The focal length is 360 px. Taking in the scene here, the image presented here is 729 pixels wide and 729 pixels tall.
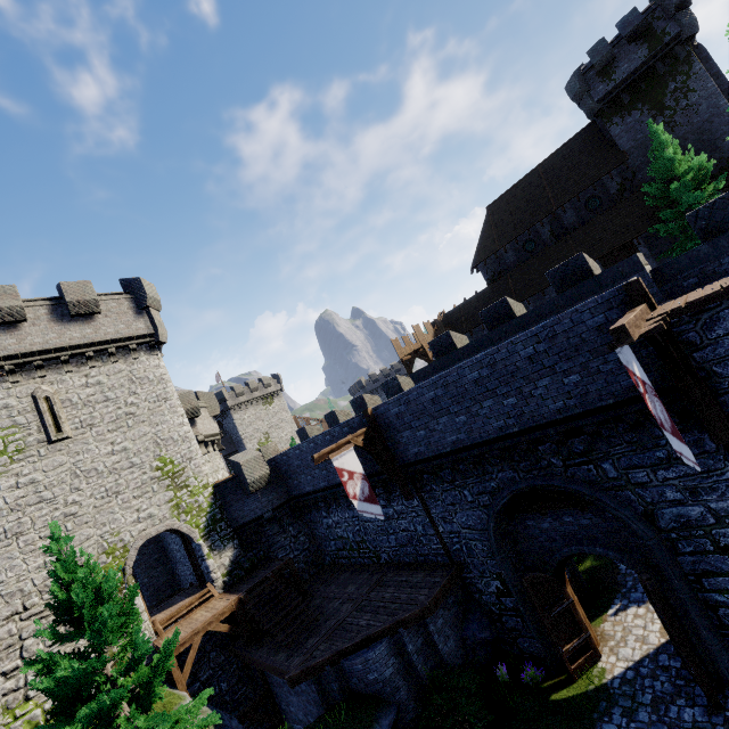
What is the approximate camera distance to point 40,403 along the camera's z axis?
55.3 feet

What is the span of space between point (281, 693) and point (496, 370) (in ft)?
51.8

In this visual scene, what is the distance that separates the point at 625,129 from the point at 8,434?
44.5 metres

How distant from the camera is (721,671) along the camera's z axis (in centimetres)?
933

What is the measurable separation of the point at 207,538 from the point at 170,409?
719 cm

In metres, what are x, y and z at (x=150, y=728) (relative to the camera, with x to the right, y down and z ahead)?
(-5.20, 8.86, 8.88)

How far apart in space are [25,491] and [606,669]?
2311 centimetres

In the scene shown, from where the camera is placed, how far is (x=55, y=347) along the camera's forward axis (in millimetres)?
17797

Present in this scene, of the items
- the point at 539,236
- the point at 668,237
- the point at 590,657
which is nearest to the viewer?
the point at 590,657

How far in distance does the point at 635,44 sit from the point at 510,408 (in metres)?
33.8

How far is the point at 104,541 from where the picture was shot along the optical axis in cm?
1644

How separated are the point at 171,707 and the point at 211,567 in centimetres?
577

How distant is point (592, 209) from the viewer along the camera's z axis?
3183 centimetres

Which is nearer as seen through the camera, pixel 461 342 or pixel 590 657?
pixel 590 657

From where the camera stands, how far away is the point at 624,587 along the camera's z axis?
14.9 metres

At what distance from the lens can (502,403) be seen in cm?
1128

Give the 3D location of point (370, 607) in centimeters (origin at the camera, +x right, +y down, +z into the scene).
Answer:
(25, 959, 1438)

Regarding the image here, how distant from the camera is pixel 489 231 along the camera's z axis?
39.1 m

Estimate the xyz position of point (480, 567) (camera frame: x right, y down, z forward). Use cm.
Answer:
(442, 777, 1394)

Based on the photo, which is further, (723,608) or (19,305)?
(19,305)

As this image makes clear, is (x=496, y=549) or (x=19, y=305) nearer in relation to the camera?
(x=496, y=549)

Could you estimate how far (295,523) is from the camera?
21344 mm

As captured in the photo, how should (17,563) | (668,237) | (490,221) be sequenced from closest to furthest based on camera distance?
(17,563), (668,237), (490,221)
